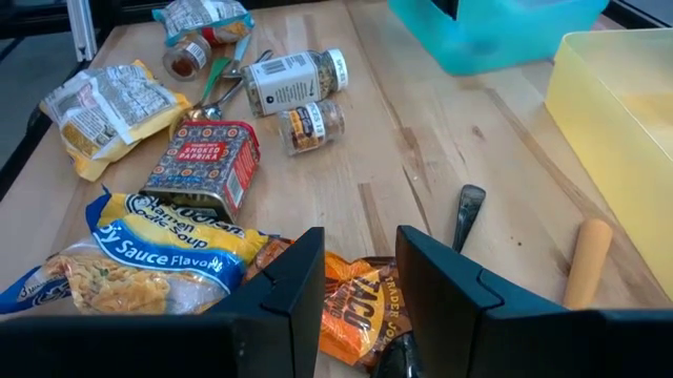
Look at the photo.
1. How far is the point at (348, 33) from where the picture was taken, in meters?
Close to 0.487 m.
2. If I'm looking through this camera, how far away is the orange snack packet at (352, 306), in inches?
Somewhere near 8.4 in.
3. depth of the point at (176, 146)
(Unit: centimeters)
Close to 27.7 cm.
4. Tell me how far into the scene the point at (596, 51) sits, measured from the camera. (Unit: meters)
Roughly 0.331 m from the viewpoint.
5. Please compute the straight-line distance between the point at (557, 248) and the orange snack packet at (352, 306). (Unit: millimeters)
I'd say 157 mm.
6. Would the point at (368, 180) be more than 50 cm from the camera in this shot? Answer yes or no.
no
